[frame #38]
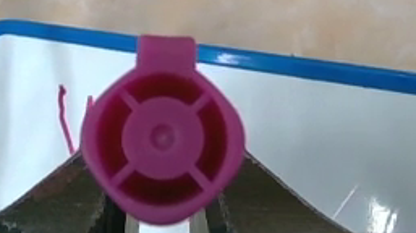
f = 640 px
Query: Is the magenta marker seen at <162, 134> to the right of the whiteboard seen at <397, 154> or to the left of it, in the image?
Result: left
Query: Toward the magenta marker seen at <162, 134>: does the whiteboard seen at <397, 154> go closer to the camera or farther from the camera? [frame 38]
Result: closer
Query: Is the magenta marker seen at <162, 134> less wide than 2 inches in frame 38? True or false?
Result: true
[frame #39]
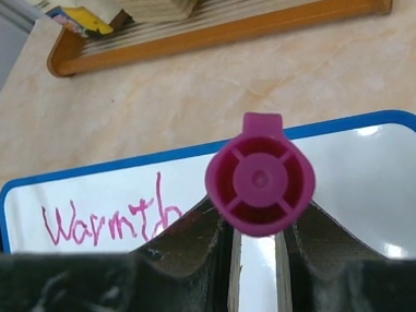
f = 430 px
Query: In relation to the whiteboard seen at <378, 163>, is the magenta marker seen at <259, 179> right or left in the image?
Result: left
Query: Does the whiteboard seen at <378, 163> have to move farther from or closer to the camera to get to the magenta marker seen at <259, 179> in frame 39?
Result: closer
